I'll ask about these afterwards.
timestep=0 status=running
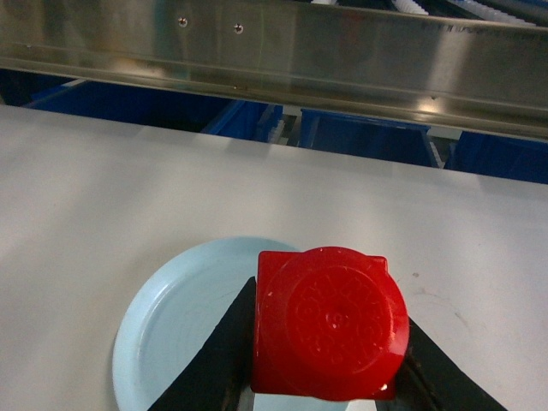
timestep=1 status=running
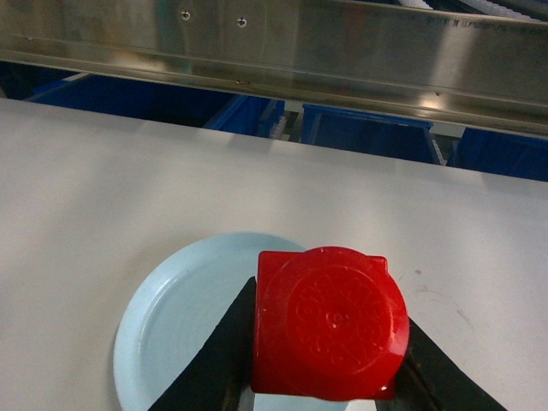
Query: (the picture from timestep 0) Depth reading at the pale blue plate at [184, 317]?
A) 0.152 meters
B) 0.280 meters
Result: B
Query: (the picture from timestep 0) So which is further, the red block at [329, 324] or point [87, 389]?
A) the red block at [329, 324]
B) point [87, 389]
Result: B
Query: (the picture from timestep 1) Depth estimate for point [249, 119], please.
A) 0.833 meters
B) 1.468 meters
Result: A
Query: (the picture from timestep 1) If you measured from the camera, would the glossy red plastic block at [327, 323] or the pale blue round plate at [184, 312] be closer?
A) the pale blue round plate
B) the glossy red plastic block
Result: B
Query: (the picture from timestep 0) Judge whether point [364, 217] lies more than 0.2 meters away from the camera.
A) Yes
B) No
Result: A
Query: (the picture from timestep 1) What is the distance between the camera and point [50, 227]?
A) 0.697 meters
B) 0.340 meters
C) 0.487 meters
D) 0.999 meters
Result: B
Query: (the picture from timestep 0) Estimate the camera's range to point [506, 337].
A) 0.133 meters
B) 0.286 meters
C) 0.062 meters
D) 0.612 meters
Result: B
